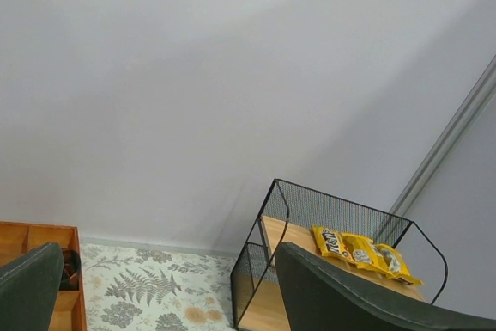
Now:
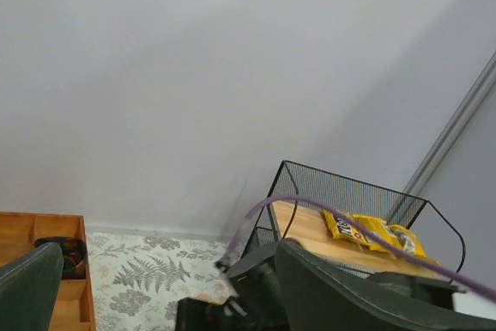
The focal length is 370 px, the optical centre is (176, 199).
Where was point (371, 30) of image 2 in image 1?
[361, 57]
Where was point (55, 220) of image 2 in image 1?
[49, 230]
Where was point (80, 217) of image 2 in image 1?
[74, 229]
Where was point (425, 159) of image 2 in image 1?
[411, 180]
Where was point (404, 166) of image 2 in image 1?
[391, 186]
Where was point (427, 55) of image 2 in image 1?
[414, 82]
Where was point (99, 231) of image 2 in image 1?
[92, 243]
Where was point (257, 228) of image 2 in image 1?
[248, 243]
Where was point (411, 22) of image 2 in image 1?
[399, 51]
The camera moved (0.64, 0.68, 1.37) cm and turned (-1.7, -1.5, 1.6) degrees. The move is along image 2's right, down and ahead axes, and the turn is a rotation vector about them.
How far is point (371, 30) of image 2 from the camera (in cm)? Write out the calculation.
In image 1: (361, 57)
Lens distortion: small
Corrected for the turn = (361, 57) rotated by (1.7, 1.5, -1.6) degrees = (371, 37)
Parallax in y = 37 - 30 = 7 px, too small to triangulate
Estimated depth ≈ 67.7 cm
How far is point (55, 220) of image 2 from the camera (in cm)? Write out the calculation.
In image 1: (49, 230)
Lens distortion: small
Corrected for the turn = (49, 230) rotated by (1.7, 1.5, -1.6) degrees = (61, 222)
Parallax in x = 61 - 55 = 6 px, too small to triangulate
Estimated depth ≈ 70.3 cm
